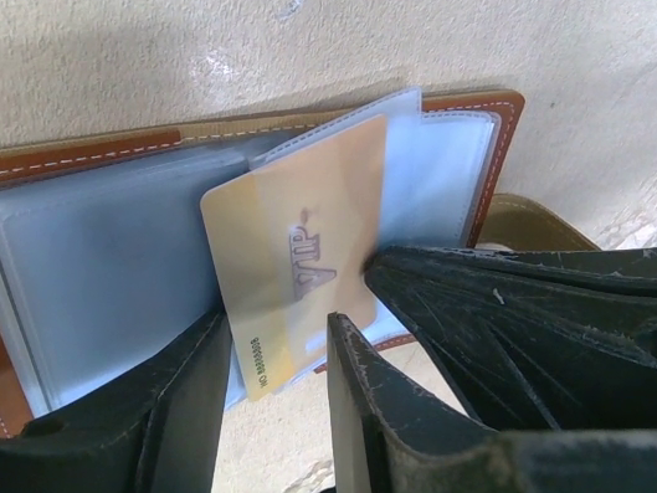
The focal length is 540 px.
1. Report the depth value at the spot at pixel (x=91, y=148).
11.1 cm
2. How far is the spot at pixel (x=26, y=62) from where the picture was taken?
9.7 cm
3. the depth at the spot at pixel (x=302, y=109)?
13.2 cm
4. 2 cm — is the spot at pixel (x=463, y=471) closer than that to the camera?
No
